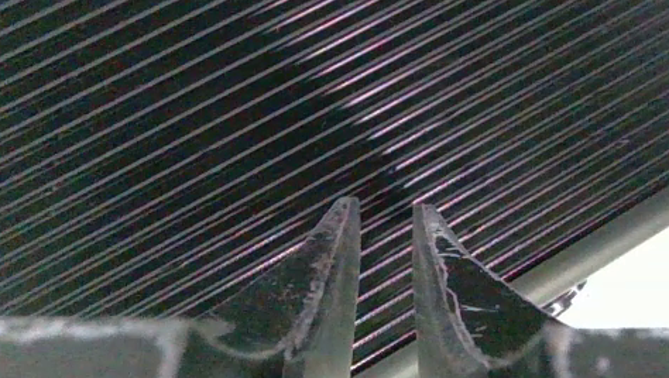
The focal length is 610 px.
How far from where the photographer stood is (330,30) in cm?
17.4

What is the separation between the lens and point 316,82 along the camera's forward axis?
17.6cm

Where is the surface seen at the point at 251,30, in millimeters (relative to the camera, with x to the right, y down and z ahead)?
(-23, -45, 171)

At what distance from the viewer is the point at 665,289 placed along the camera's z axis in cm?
23.7

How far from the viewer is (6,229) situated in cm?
17.3

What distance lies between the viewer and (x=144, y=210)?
0.576ft

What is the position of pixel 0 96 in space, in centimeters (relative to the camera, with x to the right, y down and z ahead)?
(-8.8, -2.5, 16.8)

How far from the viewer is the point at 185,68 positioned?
171 millimetres

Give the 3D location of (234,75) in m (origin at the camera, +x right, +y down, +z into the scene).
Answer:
(-0.028, -0.032, 0.173)

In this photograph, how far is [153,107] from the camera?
17.2 centimetres

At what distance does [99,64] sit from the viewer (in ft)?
0.553

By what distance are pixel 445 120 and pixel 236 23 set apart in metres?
0.067

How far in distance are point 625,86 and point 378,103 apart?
0.268 feet

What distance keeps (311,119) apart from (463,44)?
0.169 ft

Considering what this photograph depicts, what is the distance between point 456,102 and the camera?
0.594 feet

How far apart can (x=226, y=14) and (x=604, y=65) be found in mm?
118

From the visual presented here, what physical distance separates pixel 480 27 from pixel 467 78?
16mm

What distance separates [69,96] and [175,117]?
2.8 centimetres
